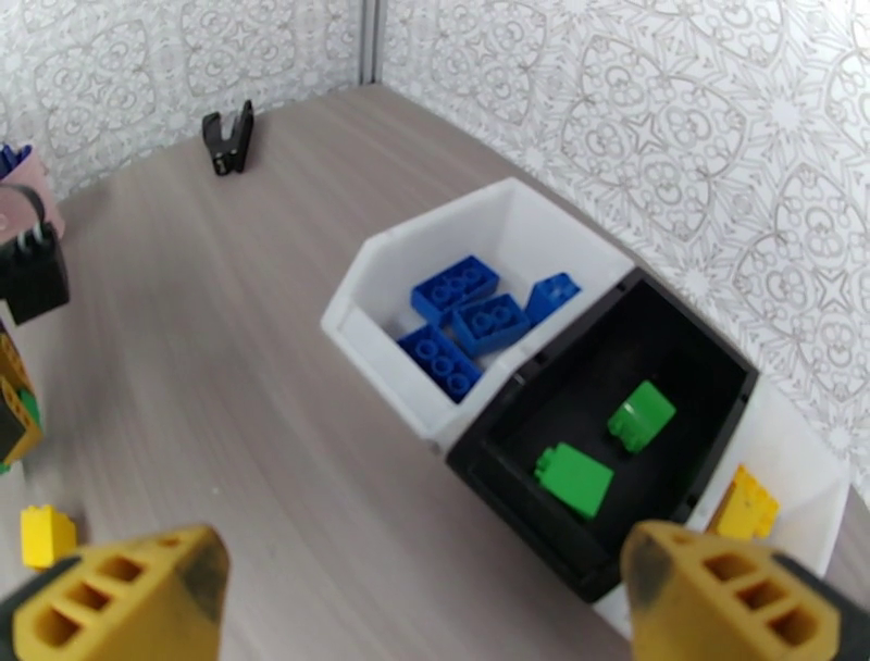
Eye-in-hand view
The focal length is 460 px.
The yellow brick located at column 745, row 502 reaches the black bin located at column 674, row 348 after moving, by the camera's directions, 41 millimeters left, 104 millimeters up and 55 millimeters forward.
In image terms, the vertical direction the white bin located at column 511, row 228 must move to reach the black bin located at column 674, row 348 is down.
Increasing the gripper's distance from the white bin located at column 511, row 228 requires a lateral move to the left.
Along the camera's depth axis, the yellow brick located at column 745, row 502 relative to the white bin located at column 511, row 228 is closer.
